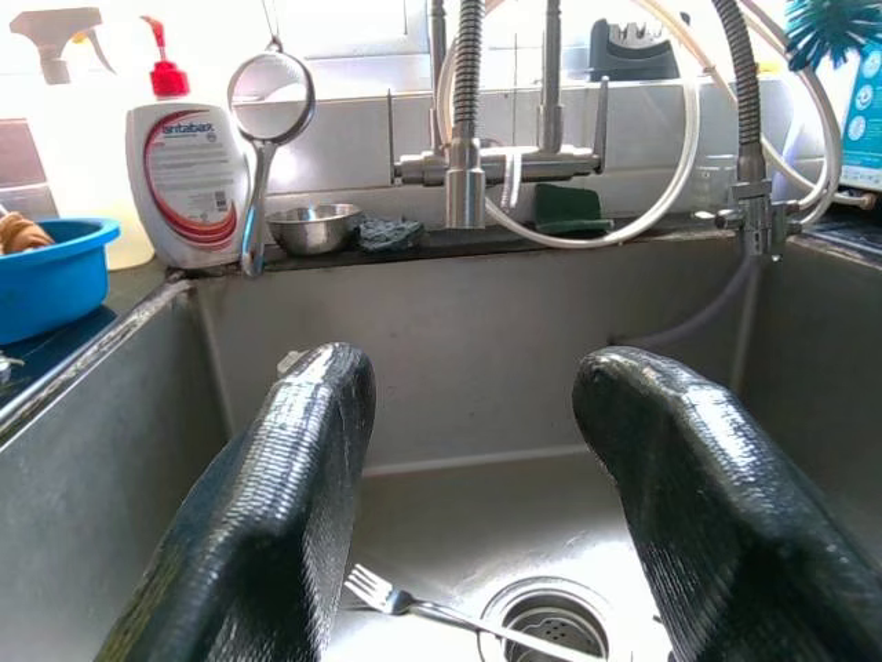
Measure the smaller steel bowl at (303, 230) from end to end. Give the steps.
Real size ≈ 7.1 cm
Edges: (273, 235), (355, 224)
Size in pixels = √((355 - 273)² + (235 - 224)²) = 83 px
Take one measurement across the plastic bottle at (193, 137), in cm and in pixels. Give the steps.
Real size ≈ 8.3 cm
Edges: (127, 151), (233, 130)
Size in pixels = √((233 - 127)² + (151 - 130)²) = 108 px
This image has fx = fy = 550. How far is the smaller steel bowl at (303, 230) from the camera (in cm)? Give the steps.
Distance = focal length × real size / size in pixels = 550 × 7.1 / 83 = 47.0 cm
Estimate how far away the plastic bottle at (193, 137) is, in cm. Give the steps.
Distance = focal length × real size / size in pixels = 550 × 8.3 / 108 = 42.3 cm
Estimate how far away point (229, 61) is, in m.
0.469
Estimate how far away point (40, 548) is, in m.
0.254
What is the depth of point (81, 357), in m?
0.312
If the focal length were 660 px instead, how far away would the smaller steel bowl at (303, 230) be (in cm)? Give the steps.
Distance = focal length × real size / size in pixels = 660 × 7.1 / 83 = 56.5 cm
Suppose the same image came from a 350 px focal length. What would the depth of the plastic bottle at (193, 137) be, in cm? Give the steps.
Distance = focal length × real size / size in pixels = 350 × 8.3 / 108 = 26.9 cm
